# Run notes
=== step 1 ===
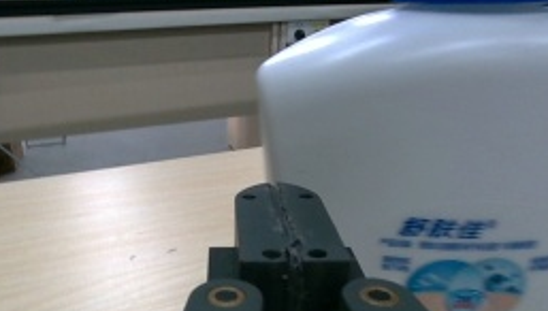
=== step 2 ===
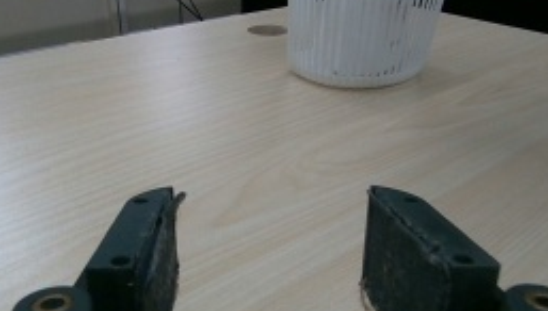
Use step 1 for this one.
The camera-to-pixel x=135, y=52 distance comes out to 1.57 meters.
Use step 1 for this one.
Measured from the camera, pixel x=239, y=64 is 1.75 meters away.
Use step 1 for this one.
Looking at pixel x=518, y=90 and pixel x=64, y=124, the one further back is pixel x=64, y=124.
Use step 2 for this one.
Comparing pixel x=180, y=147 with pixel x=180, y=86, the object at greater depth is pixel x=180, y=86.
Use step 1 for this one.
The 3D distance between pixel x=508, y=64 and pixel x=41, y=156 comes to 2.44 meters.
